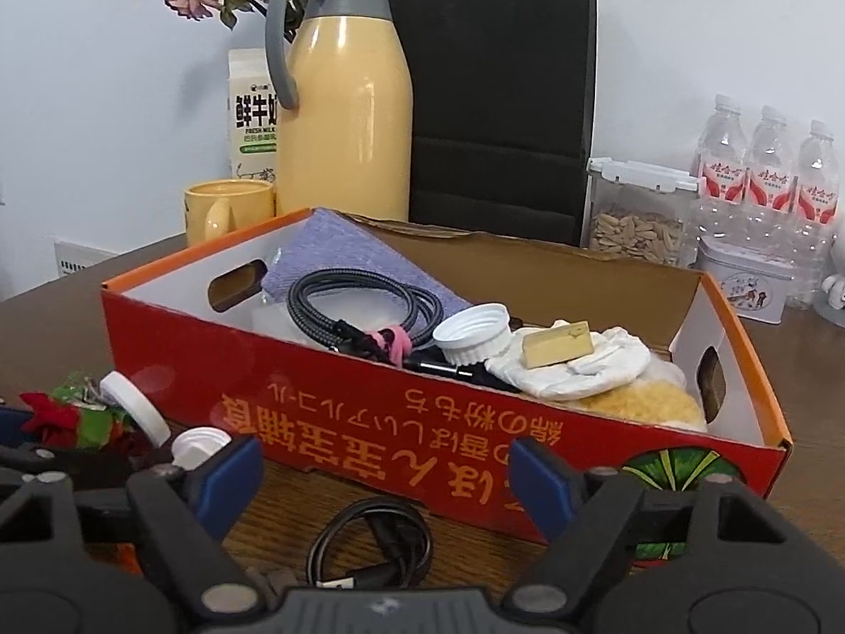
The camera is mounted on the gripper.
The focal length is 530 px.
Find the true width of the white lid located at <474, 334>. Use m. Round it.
0.04 meters.
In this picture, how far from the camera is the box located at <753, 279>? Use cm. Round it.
44 centimeters.
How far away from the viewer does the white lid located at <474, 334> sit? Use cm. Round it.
26 centimeters.
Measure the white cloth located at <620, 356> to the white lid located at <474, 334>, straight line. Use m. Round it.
0.07 meters.
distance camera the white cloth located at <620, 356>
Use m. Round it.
0.22 meters.
